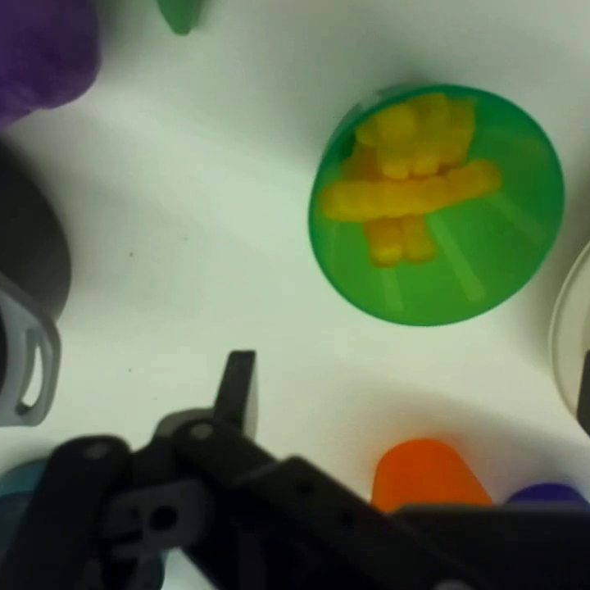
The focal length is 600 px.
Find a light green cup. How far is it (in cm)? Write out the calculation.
Position in the image: (493, 232)
Edges: (314, 185), (559, 226)
Size in pixels = √((559 − 314)² + (226 − 185)²) = 248 px
True size ≈ 7.9 cm
Distance from the camera = focal length × true size / size in pixels = 600 × 7.9 / 248 = 19.1 cm
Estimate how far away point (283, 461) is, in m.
0.099
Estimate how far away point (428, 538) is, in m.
0.082
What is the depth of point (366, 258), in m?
0.208
